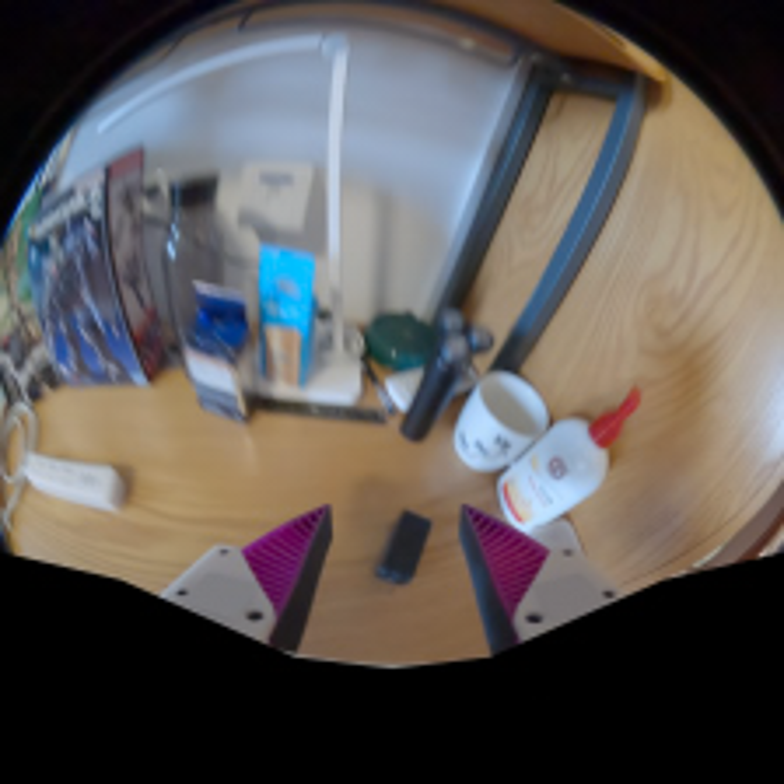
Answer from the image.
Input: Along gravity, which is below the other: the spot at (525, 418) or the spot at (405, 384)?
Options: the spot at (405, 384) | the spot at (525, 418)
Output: the spot at (405, 384)
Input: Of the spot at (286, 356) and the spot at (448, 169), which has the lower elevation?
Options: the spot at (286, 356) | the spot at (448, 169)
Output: the spot at (286, 356)
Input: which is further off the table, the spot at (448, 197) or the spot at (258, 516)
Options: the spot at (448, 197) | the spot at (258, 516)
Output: the spot at (448, 197)
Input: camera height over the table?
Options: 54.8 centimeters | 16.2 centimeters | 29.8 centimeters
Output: 29.8 centimeters
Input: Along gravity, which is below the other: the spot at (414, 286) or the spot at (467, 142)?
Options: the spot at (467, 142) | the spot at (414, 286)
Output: the spot at (414, 286)
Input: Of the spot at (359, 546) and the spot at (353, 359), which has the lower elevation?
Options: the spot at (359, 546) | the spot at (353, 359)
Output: the spot at (359, 546)
